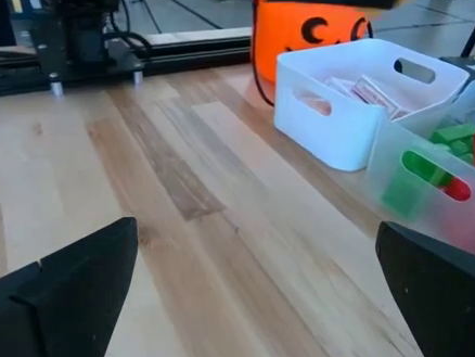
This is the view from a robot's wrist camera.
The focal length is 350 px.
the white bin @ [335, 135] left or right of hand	right
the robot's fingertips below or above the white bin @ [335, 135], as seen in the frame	below
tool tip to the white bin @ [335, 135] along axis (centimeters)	24.8
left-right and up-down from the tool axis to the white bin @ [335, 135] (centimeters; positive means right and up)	(9.8, -3.2)
